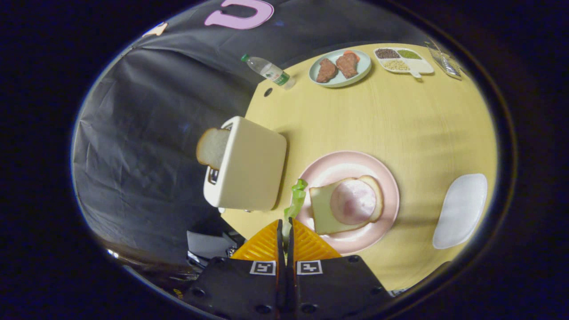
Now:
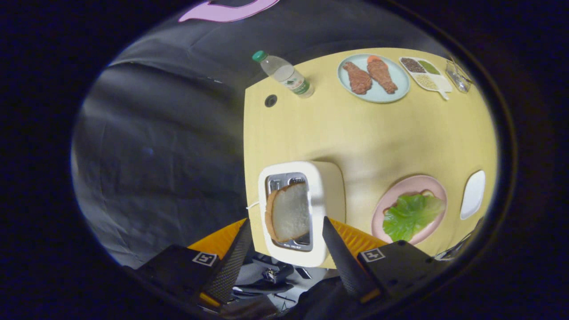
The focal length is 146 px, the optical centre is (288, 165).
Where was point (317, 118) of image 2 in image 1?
[288, 103]
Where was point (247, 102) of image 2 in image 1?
[255, 93]
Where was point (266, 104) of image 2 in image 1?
[265, 94]
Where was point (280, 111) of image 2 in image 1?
[270, 99]
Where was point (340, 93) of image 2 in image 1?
[311, 84]
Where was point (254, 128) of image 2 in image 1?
[252, 112]
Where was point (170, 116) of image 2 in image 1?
[197, 95]
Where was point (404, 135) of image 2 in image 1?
[352, 112]
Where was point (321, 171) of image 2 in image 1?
[241, 122]
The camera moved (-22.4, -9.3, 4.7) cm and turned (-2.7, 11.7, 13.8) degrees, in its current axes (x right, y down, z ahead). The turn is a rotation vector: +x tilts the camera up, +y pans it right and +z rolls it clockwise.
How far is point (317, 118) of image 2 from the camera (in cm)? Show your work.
In image 1: (288, 103)
Lens distortion: too large to triangulate
Depth by eye ~ 37.1 cm
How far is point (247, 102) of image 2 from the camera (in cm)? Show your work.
In image 1: (255, 93)
Lens distortion: too large to triangulate
Depth by eye ~ 52.7 cm
